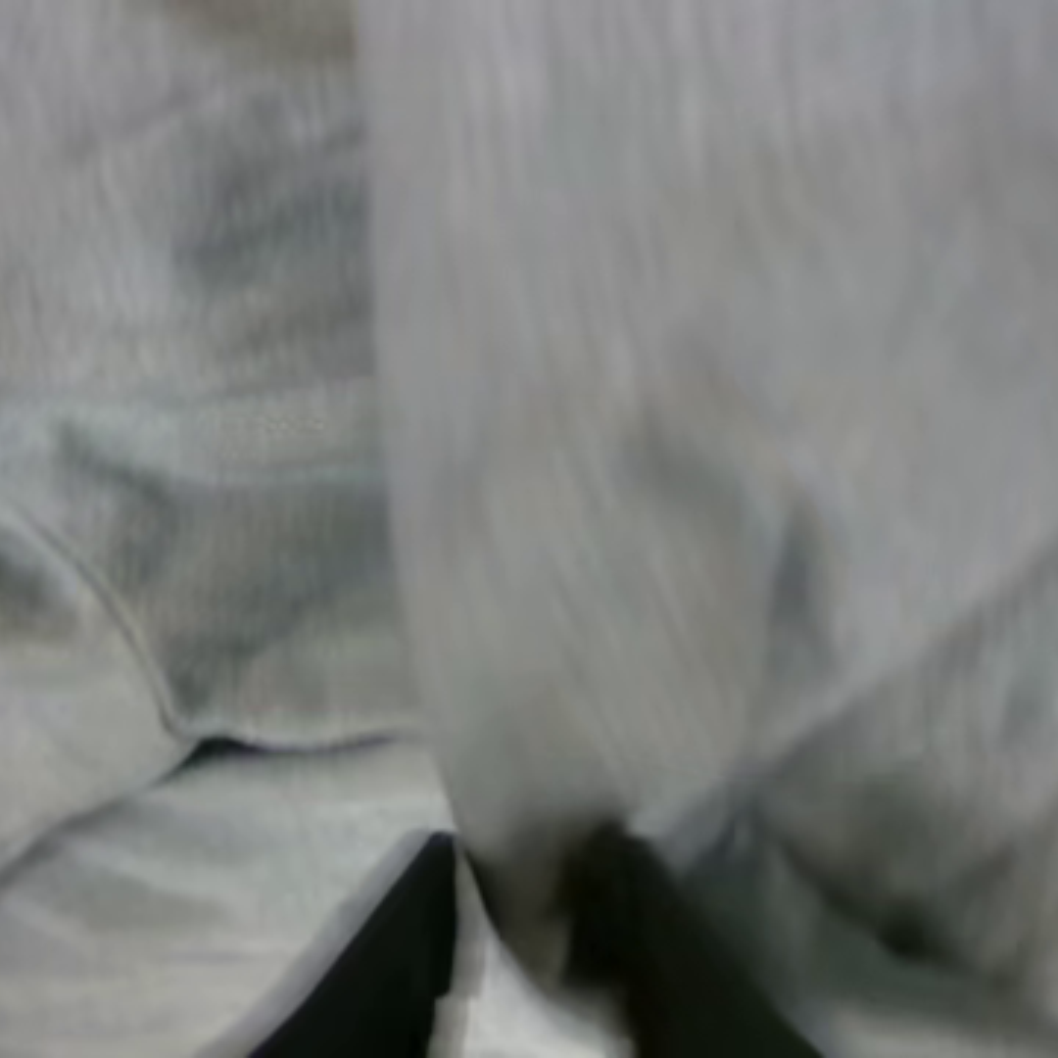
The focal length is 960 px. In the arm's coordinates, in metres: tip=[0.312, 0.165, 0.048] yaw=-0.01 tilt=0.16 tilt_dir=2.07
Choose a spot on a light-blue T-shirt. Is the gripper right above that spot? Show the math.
Light-blue T-shirt: at (786, 442)
Spot straight below the gripper: (566, 657)
Error right in the image ~ 0.031 m
Error up in the image ~ 0.033 m
Image right, in the arm's axes = (cos(yaw), sin(yaw)) = (cos(-0.01), sin(-0.01)) = (1.000, -0.010)
Image up, in the arm's axes = (-sin(yaw), cos(yaw)) = (0.010, 1.000)
Move = error right * image right + error up * image up = 0.031 * (1.000, -0.010) + 0.033 * (0.010, 1.000) = (0.031, 0.033) m
Goal = tip + move = (0.312, 0.165) + (0.031, 0.033) = (0.343, 0.198) m
Distance to move = sqrt(0.031**2 + 0.033**2) = 0.045 m
Lined up (within 0.02 m)? 0.045 >= 0.02, so no
